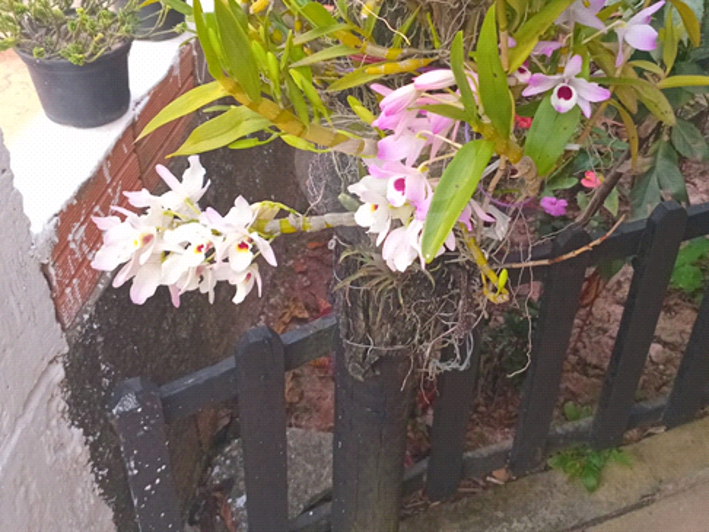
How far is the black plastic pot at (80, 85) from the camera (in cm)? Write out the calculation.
Opposite edges: (17, 53), (128, 53)
Physical size: about 17.4 cm
Size in pixels = 128 - 17 = 111 px
Focal length: about 780 px
Depth = focal length * physical size / size in pixels = 780 * 17.4 / 111 = 122.3 cm
